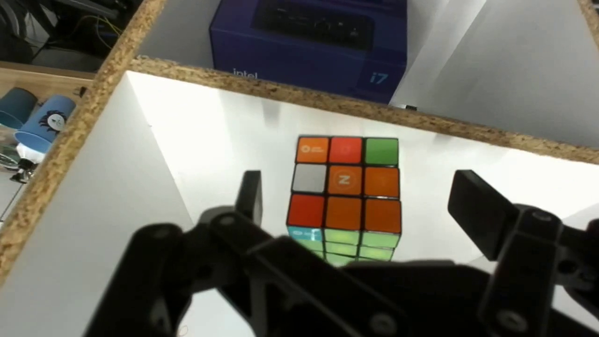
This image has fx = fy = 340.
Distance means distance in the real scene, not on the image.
Q1. what is distance between point (331, 295) and point (327, 289)
A1. Approximately 0.2cm.

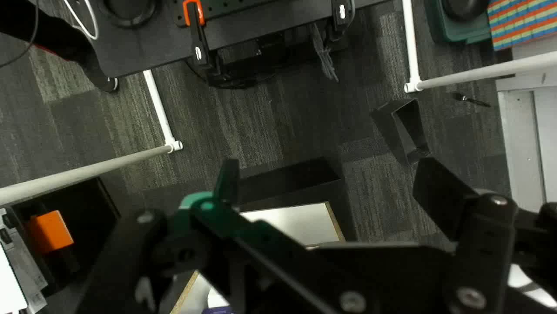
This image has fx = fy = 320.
Q2. what is distance between point (179, 194) and point (486, 186)
A2. Approximately 145.1cm.

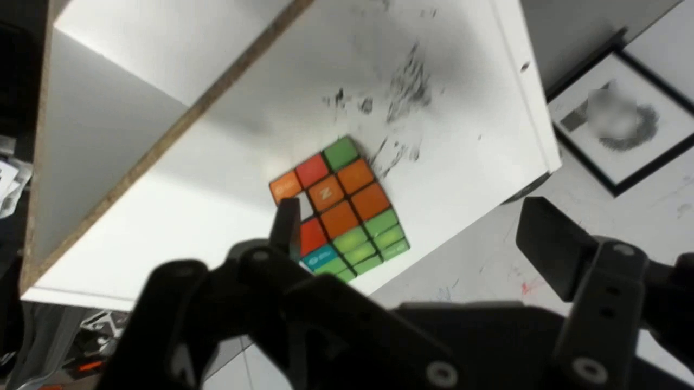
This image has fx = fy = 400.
Q3. what is distance between point (256, 56) and point (460, 326)
A3. Approximately 15.2cm.

